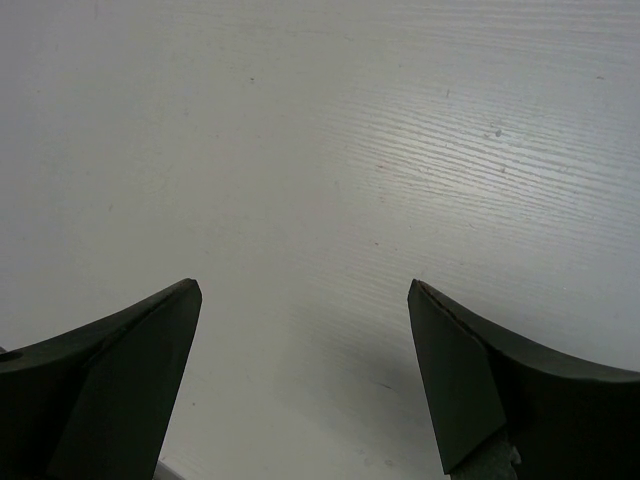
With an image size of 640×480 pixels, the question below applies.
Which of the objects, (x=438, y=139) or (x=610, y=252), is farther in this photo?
(x=438, y=139)

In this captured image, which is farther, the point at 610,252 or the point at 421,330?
the point at 610,252

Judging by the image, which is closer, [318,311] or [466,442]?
[466,442]

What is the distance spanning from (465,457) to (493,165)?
0.188 meters

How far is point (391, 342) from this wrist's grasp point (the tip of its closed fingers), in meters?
0.134

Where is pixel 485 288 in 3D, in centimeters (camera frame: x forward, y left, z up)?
(23.8, -10.1, -2.6)

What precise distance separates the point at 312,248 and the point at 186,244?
12.0 centimetres

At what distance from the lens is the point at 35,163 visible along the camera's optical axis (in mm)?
424

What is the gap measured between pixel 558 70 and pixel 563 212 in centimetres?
8.2

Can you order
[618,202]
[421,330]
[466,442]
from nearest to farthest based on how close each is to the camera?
[466,442]
[421,330]
[618,202]

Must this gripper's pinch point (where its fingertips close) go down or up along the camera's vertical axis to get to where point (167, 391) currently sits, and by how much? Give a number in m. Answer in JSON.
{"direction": "down", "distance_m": 0.028}

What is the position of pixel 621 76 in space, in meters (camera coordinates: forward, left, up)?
(0.210, -0.164, 0.092)

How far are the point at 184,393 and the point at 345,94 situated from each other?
27.8cm

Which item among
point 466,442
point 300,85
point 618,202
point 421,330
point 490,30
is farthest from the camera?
point 300,85

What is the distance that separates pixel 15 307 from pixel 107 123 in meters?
0.244

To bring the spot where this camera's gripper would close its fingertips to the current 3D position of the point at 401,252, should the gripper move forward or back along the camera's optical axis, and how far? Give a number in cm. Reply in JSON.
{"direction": "forward", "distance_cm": 11.0}

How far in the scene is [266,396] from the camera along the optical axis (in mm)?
303

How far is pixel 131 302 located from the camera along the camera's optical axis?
0.364 meters

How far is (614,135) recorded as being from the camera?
8.33 inches

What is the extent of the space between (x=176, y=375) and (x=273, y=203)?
19.0cm

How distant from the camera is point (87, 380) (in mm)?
78

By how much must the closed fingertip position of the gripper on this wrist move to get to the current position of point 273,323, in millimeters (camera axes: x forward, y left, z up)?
(151, 30, -43)

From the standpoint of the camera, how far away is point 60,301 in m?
0.408

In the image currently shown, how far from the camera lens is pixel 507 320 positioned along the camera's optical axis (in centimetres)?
23.3

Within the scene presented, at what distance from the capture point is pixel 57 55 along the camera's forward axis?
40.8 centimetres

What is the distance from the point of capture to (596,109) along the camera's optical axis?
21.5cm

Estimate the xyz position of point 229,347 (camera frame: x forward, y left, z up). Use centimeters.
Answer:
(31.7, 7.4, -8.2)
